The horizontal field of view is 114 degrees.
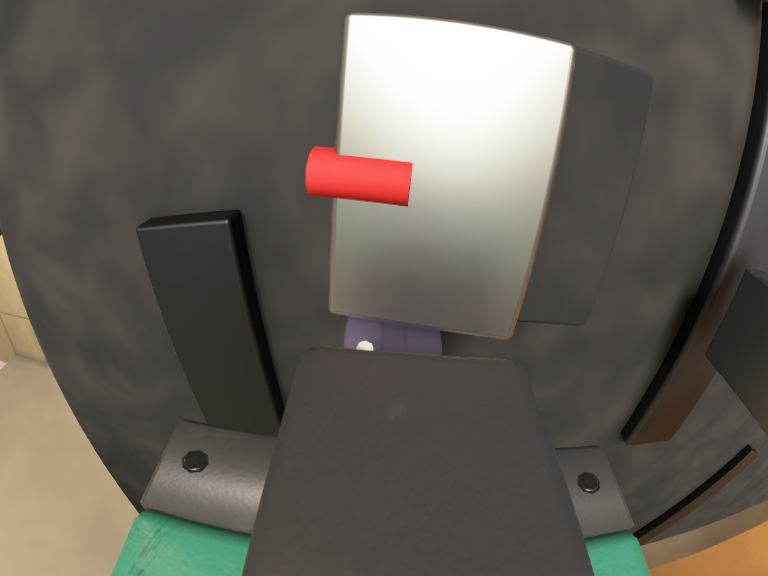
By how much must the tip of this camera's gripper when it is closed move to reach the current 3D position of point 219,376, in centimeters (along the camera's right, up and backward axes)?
(-8.9, -5.6, -1.8)

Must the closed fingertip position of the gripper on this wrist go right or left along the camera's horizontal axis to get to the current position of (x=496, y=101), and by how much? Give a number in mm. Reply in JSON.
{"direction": "right", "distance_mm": 20}

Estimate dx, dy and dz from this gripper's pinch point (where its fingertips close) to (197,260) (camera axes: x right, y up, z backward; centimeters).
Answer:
(-8.4, 0.2, 1.5)

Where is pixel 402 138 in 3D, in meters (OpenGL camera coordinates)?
(0.004, 0.032, -0.078)

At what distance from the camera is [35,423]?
1.148 meters

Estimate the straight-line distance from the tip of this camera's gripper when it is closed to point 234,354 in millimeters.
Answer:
88

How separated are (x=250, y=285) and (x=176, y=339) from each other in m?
0.053

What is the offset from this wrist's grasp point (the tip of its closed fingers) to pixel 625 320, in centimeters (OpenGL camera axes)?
(12.8, -2.8, -1.3)

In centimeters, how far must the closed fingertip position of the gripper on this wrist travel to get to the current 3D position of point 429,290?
7.5

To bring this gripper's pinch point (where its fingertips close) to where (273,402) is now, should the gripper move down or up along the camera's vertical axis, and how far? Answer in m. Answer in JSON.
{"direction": "down", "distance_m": 0.071}

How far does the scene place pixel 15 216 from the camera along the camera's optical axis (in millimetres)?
157

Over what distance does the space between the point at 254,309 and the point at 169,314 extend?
4.4 centimetres

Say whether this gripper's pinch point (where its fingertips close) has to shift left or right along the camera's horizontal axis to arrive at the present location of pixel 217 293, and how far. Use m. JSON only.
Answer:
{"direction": "left", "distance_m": 0.077}

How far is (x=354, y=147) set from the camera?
8.0 cm

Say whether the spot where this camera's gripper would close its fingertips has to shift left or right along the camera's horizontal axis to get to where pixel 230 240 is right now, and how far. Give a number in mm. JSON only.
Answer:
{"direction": "left", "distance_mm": 66}

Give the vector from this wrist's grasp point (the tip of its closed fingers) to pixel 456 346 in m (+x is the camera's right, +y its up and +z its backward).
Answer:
(0.033, -0.040, -0.022)

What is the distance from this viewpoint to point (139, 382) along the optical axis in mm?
214

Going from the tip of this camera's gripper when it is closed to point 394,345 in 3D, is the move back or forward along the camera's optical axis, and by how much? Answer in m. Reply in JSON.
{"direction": "back", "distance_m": 0.064}

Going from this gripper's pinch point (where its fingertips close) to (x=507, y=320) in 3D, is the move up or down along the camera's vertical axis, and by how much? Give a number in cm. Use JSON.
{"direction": "down", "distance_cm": 1.9}

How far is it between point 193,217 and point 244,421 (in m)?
0.119
